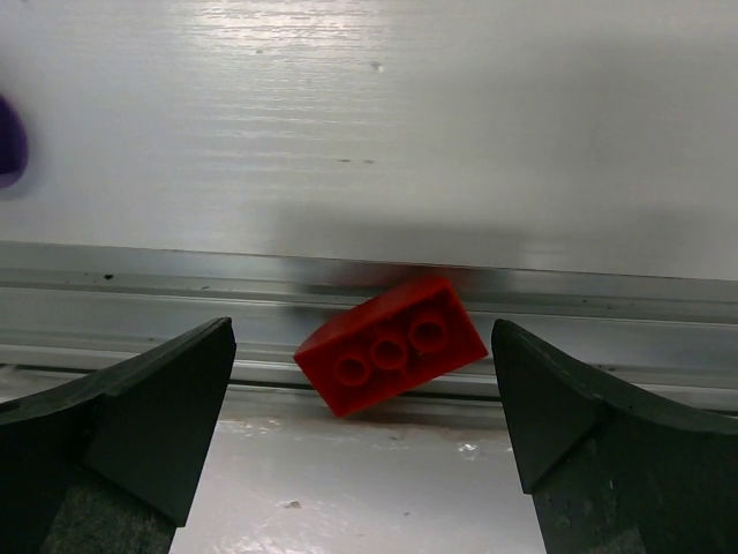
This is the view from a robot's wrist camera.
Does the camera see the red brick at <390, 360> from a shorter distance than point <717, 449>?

No

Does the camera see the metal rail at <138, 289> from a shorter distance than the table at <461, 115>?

No

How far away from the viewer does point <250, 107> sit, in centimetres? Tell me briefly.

The range from the camera to point <250, 107> is 13.7 centimetres.

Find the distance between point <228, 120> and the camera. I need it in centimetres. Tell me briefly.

Point <228, 120> appears at a camera distance of 14.0 centimetres.

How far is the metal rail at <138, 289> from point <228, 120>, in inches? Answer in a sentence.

In the real scene, the metal rail at <138, 289> and point <228, 120> are separated by 3.1 inches, point to point.

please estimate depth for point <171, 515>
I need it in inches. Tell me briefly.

In camera coordinates, point <171, 515> has a depth of 4.2 inches.

